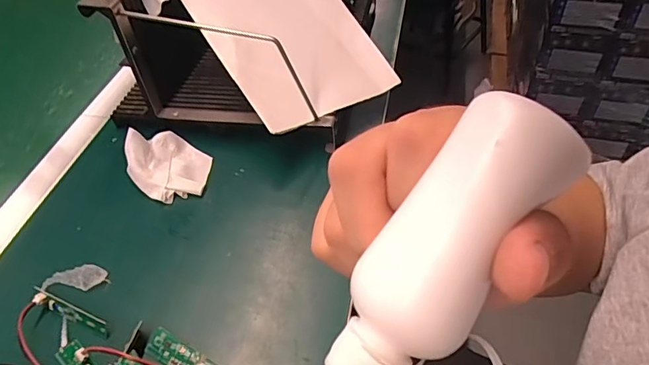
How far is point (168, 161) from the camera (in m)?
0.51
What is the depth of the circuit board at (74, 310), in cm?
41.3
